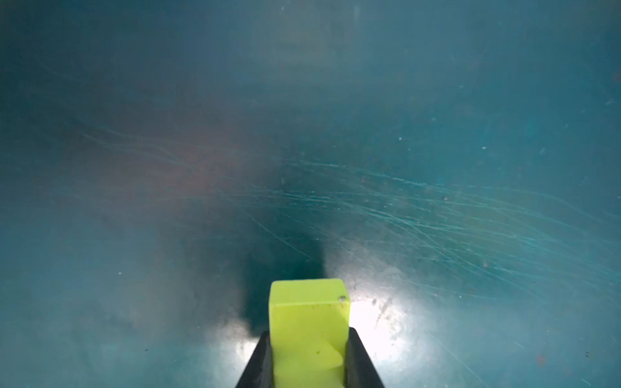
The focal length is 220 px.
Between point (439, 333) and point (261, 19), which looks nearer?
point (261, 19)

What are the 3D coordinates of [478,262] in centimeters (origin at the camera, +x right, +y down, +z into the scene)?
(8.6, 2.6, 10.9)

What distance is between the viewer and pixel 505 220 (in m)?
0.107

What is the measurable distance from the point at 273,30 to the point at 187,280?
0.352 ft

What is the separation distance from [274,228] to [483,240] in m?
0.103

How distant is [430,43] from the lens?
0.308 feet

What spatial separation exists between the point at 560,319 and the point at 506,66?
0.126 meters

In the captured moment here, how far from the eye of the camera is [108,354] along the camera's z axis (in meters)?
0.101

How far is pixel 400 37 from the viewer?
9.3cm

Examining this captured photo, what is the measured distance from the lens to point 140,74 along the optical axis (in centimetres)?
8.8

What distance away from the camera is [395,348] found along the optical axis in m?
0.111

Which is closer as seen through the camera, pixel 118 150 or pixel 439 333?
pixel 118 150

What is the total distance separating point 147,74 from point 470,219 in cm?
15.5

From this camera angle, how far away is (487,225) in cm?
10.6

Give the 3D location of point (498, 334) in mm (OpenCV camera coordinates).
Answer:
(102, 63, 115)

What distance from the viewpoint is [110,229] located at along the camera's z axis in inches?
3.71
